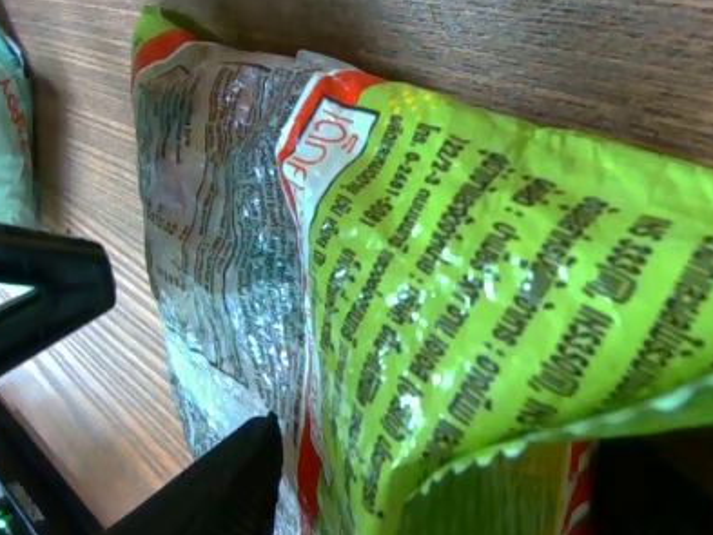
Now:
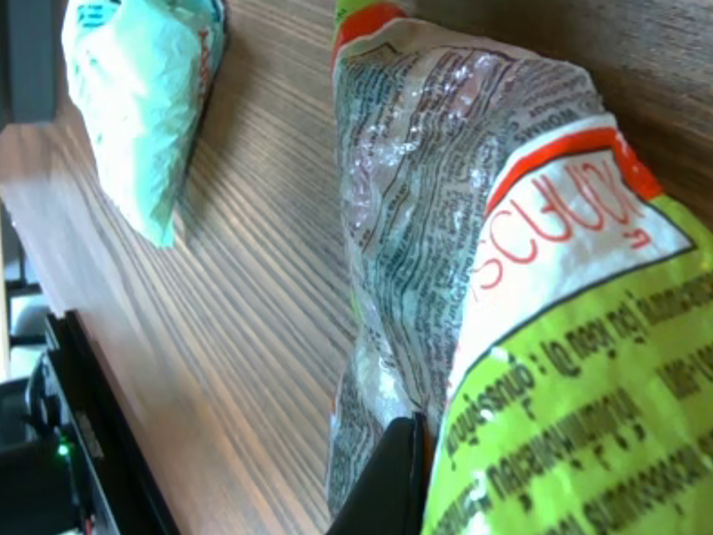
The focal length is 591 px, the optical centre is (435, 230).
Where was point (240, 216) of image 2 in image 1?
hidden
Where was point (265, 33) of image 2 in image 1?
[62, 69]
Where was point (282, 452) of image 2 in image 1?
[189, 461]
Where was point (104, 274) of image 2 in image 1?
hidden
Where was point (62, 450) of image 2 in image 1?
[0, 524]
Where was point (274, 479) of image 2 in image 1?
hidden
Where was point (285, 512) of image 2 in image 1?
hidden
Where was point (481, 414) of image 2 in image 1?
moved
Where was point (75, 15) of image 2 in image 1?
out of view
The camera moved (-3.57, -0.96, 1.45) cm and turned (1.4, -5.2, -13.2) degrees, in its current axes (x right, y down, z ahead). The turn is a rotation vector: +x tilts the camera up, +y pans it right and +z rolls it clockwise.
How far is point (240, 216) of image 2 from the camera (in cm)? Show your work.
Match in image 1: hidden, so can't triangulate
Estimated depth ~ 22.0 cm
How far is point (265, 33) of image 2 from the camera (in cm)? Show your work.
Match in image 1: (62, 69)
Lens distortion: small
Without the rotation = (62, 69) rotated by (-1.4, 5.2, 13.2) degrees = (177, 21)
Shift in x = 177 - 265 = -88 px
Pixels from centre = 177 - 435 = -258 px
Depth = (focal length * move right - pixels from centre * move ahead) / shift = (591 * (-3.57) - (-258) * 1.45) / (-88) = (-2109.87 - (-374.1)) / (-88) = -1735.77 / (-88) = 19.7 cm
